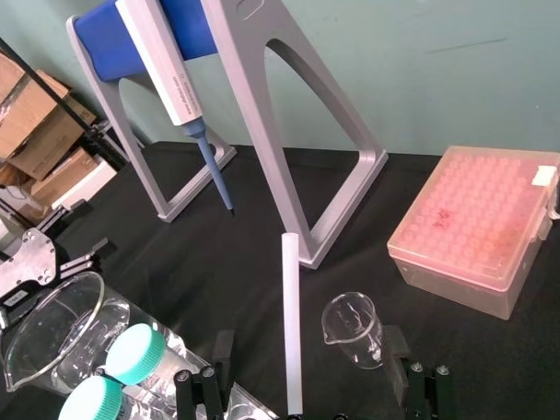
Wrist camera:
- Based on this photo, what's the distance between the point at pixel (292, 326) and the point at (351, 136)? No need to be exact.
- 279 millimeters
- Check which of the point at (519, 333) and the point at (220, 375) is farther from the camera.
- the point at (519, 333)
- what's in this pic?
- A wrist-camera view of a lab bench with a pipette hanging on a stand, a pink pipette tip box, glass beakers, teal-capped tubes and black gripper fingers at the bottom edge.
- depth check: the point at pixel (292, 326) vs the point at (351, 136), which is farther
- the point at (351, 136)
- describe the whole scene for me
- A grey and blue stand holds a white and blue pipette in front of a pale green wall, with a pink-topped box of tips to the right. A small beaker and an upright white rod-like piece are near the front, while a larger beaker and two teal-capped tubes sit at the lower left. Cardboard boxes and part of a robot arm or similar metal hardware show at the left edge.
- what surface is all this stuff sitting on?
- It's on a black surface that looks like a cloth-covered table.
